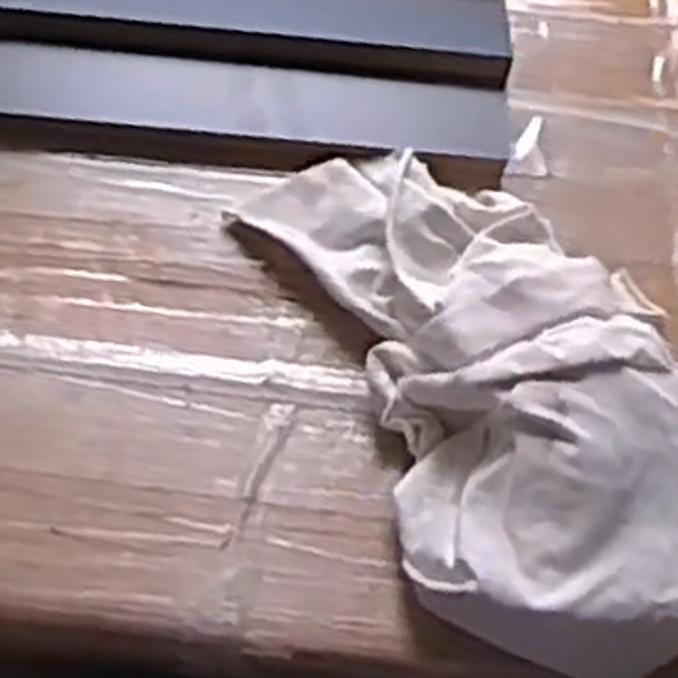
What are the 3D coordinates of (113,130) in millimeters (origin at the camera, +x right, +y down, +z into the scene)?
(-103, -96, 553)

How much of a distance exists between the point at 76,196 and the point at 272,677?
0.722 ft

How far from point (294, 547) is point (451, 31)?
258 millimetres

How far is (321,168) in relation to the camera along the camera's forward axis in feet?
1.814

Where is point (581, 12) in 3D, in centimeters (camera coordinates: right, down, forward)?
(12.0, -16.3, 61.8)

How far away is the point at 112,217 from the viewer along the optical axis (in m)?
0.537

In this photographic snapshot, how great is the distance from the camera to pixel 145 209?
21.25 inches

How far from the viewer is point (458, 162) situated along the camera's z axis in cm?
56.6

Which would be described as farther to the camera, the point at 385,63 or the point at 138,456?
the point at 385,63

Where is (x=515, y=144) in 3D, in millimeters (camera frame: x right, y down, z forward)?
(81, -90, 574)

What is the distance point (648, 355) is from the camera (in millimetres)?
474

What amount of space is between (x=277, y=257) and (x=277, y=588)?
0.143 metres

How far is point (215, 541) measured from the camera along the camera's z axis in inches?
18.99

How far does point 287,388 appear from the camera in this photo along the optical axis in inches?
20.29

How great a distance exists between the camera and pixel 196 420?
50.3cm

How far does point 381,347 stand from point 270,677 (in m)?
0.136

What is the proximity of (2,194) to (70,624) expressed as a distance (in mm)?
191

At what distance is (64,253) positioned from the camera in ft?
1.731

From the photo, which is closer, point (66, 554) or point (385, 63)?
point (66, 554)

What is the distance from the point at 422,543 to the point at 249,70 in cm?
23.7
